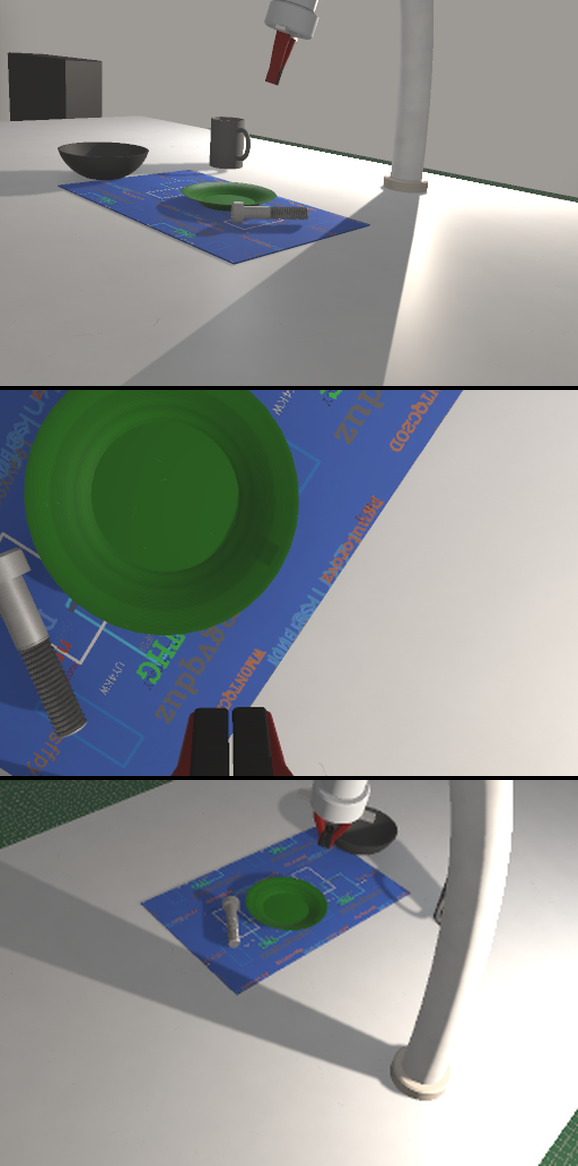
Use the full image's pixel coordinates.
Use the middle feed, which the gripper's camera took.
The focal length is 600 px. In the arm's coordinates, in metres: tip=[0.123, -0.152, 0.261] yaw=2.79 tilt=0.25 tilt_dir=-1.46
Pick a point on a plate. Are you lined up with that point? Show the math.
Plate: pixel (160, 495)
Going straight down, the gripper lands at: (264, 582)
Gap right in the image ≈ -0.060 m
Gap up in the image ≈ 0.048 m
Image right, in the arm's axes = (cos(yaw), sin(yaw)) = (cos(2.79), sin(2.79)) = (-0.939, 0.344)
Image up, in the arm's axes = (-sin(yaw), cos(yaw)) = (-0.344, -0.939)
Move = gap right * image right + gap up * image up = -0.060 * (-0.939, 0.344) + 0.048 * (-0.344, -0.939) = (0.040, -0.066) m
Target = tip + move = (0.123, -0.152) + (0.040, -0.066) = (0.163, -0.218) m
Length of the move = sqrt(0.040^2 + (-0.066)^2) = 0.077 m
Lined up (within 0.02 m)? 0.077 >= 0.02, so no
